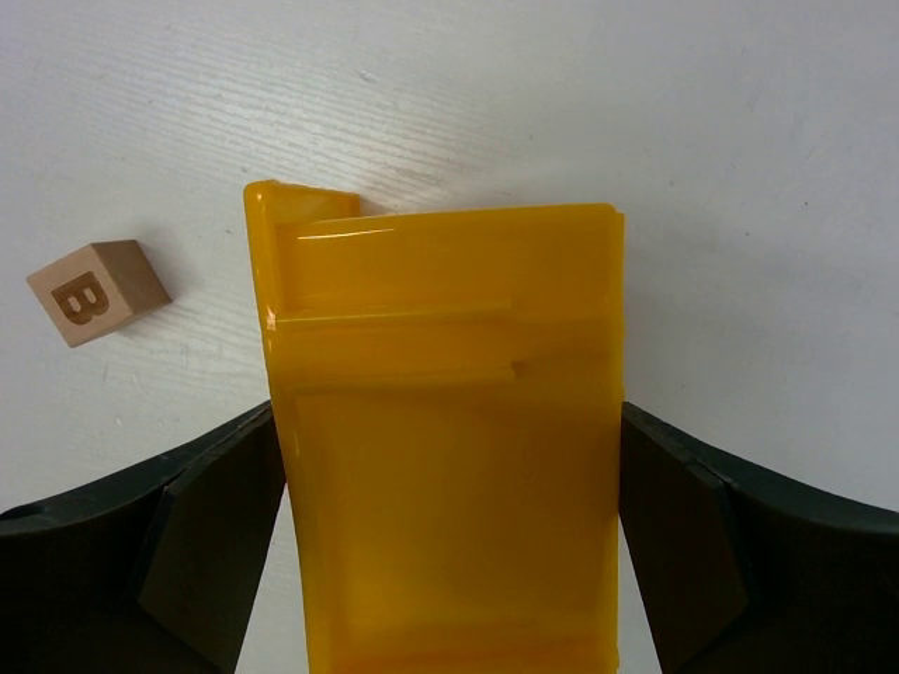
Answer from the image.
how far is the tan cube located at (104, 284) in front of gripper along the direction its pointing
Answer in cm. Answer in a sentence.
Ignoring sideways offset, the tan cube located at (104, 284) is ahead of the fingertips along the tool axis by 6.2 centimetres.
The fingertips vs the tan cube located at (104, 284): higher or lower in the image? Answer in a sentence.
In the image, the fingertips appear lower than the tan cube located at (104, 284).
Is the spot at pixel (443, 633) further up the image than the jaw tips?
No.
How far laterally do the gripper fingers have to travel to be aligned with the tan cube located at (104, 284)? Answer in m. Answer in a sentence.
Taken left-right from the claw, the tan cube located at (104, 284) is located 0.125 metres to the left.
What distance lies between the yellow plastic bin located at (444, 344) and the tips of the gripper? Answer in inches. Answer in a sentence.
The distance separating the yellow plastic bin located at (444, 344) from the fingertips is 1.5 inches.
